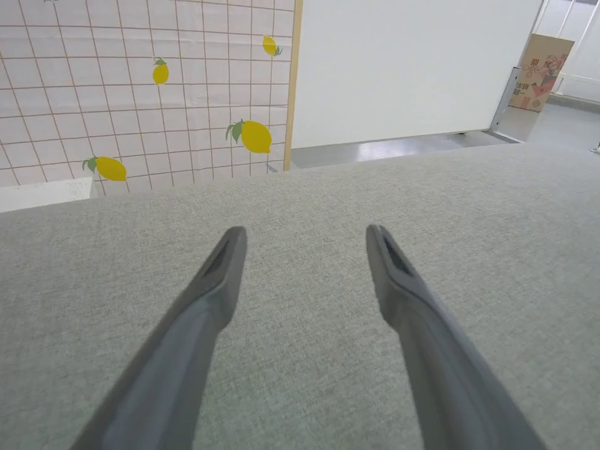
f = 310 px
Query: Estimate how far from the lens the surface at [562, 309] is. Answer in cm.
Result: roughly 17.0 centimeters
Query: What's the depth to the lemon-print tiled wall near [82, 94] in cm?
Result: roughly 56.0 centimeters
Query: am i right that the surface at [195, 112] is further from camera than the surface at [59, 35]
Result: yes
Query: What's the depth of the white panel near [407, 62] in this frame in cm?
Result: roughly 104.8 centimeters
